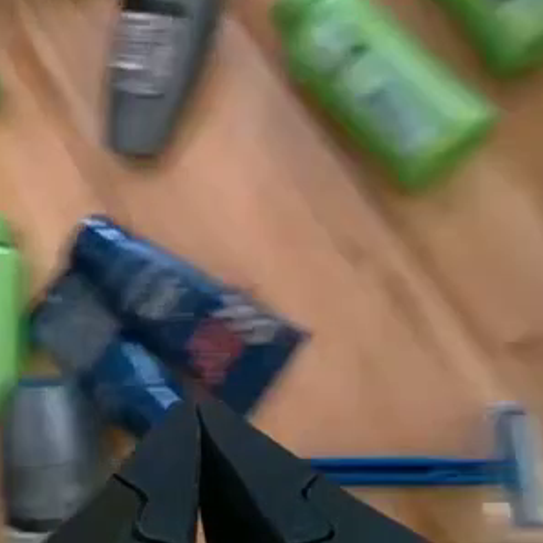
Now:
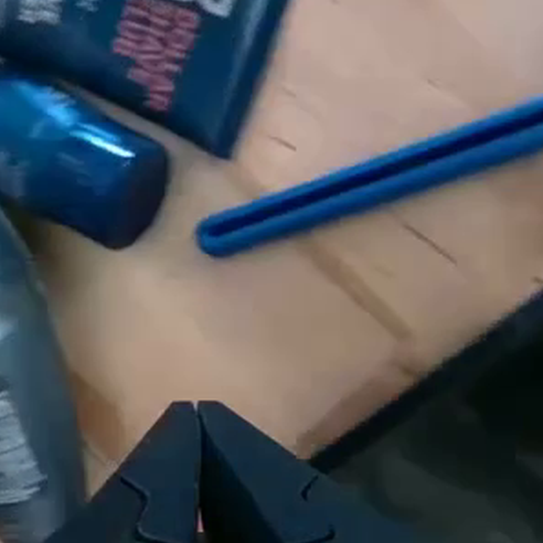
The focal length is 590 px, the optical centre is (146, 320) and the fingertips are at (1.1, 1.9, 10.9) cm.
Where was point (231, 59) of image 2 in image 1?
[255, 371]
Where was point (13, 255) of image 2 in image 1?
[94, 447]
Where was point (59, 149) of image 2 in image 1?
[140, 397]
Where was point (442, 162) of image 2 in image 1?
[362, 475]
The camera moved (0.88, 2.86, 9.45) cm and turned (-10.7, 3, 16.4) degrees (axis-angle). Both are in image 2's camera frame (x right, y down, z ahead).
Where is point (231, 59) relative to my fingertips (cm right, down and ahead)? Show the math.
In image 1: (255, 371)
Lens distortion: small
With the camera's turn undone = (255, 371) rotated by (10.7, -3, -16.4) degrees = (218, 234)
Shift in y = 234 - 59 = 175 px
Pixels from centre = 234 - 320 = -86 px
Depth = (focal length * move down - pixels from centre * move ahead) / shift = (590 * 2.86 - (-86) * 9.45) / 175 = (1687.4 - (-812.7)) / 175 = 2500.1 / 175 = 14.3 cm
Right of the camera = (x - centre x) * depth / focal length = (231 - 146) * 14.3 / 590 = 2.1 cm
Down from the camera = (y - centre y) * depth / focal length = (59 - 320) * 14.3 / 590 = -6.3 cm
From the fingertips = (right, down, depth) - fingertips = (2.1, -6.3, 14.3) - (1.1, 1.9, 10.9) = (1.0, -8.2, 3.4) cm
If I closed now, would that point be between the fingertips? no
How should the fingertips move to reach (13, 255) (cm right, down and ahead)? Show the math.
In image 1: (94, 447)
Lens distortion: small
With the camera's turn undone = (94, 447) rotated by (10.7, -3, -16.4) degrees = (87, 350)
Shift in y = 350 - 255 = 95 px
Pixels from centre = 350 - 320 = 30 px
Depth = (focal length * move down - pixels from centre * move ahead) / shift = (590 * 2.86 - 30 * 9.45) / 95 = (1687.4 - 283.5) / 95 = 1403.9 / 95 = 14.8 cm
Right of the camera = (x - centre x) * depth / focal length = (13 - 146) * 14.8 / 590 = -3.3 cm
Down from the camera = (y - centre y) * depth / focal length = (255 - 320) * 14.8 / 590 = -1.6 cm
From the fingertips = (right, down, depth) - fingertips = (-3.3, -1.6, 14.8) - (1.1, 1.9, 10.9) = (-4.4, -3.5, 3.9) cm
If I closed now, would that point be between the fingertips? no
